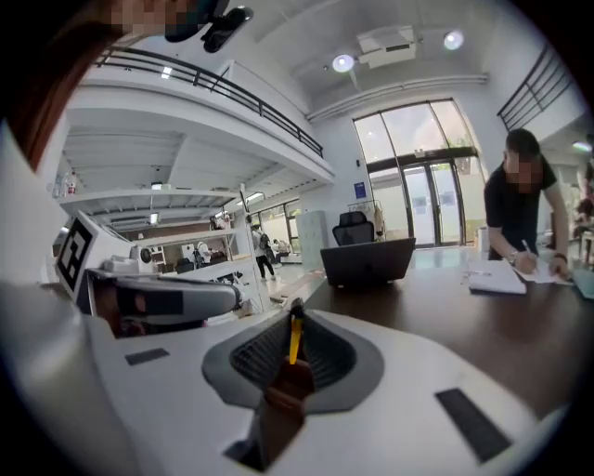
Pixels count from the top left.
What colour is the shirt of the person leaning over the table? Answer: The shirt is black.
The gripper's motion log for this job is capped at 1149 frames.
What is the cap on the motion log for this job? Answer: The motion log is capped at 1149 frames.
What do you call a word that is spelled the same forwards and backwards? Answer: It is called a palindrome.
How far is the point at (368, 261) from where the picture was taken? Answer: 0.42 m.
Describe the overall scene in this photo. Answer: A wide-angle view shows a bright, high-ceilinged indoor space with a railed upper level and tall glass doors. A dark table stretches to the right, where someone leans over some papers. Part of the gripper fills the foreground, with shelving and more of the room behind it.
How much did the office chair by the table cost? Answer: The photo can't show its price.
